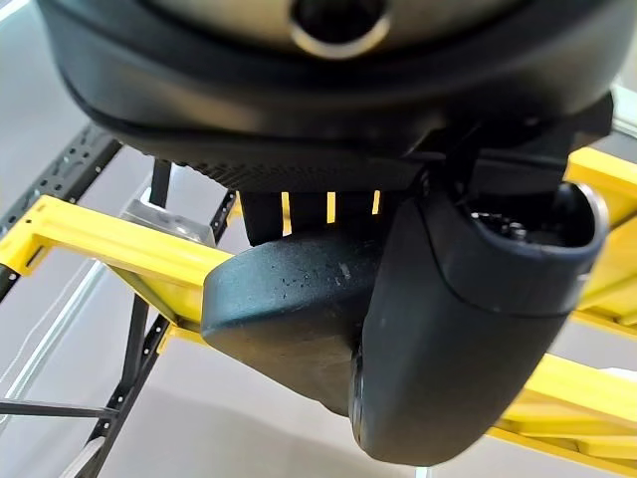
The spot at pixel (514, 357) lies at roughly 67 mm from the camera.
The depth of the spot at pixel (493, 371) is 71 mm.
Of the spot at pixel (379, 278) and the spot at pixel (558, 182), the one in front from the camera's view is the spot at pixel (558, 182).
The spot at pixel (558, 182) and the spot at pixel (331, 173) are 47 mm apart.
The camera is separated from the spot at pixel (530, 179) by 58 mm.
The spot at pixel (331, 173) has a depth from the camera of 71 mm.
